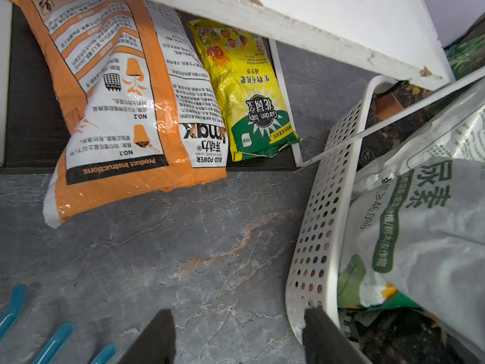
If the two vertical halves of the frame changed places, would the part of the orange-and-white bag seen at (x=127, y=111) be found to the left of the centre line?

No.

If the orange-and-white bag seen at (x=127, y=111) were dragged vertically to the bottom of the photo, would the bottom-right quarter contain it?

No.

